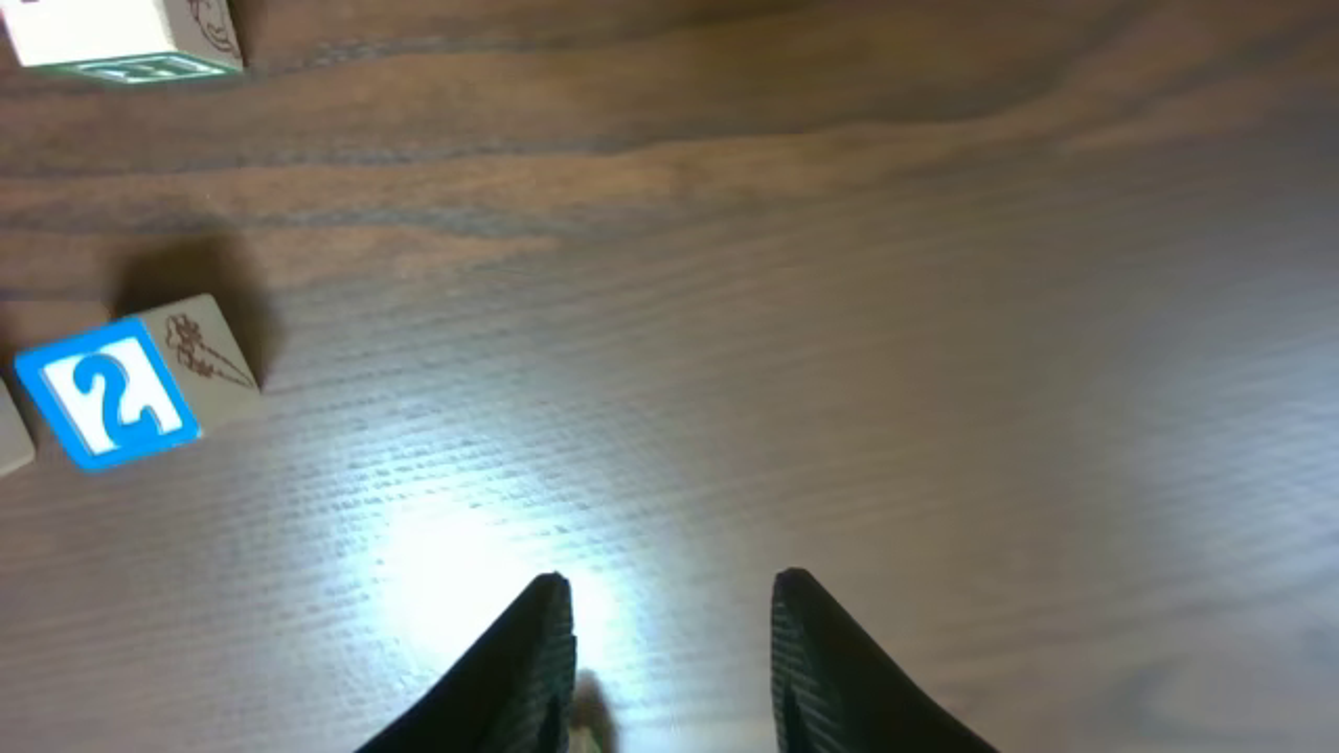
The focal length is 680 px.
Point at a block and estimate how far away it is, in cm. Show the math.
Position in the image: (137, 385)
Endpoints: (118, 323), (160, 450)
Apparent size = √((160 − 118)² + (450 − 323)²) = 134 px
Physical size ≈ 2.9 cm
Depth = focal length × physical size ÷ apparent size = 680 × 2.9 ÷ 134 = 14.7 cm
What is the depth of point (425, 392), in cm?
18.7
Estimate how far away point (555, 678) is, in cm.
8.9
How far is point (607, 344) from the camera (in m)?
0.188
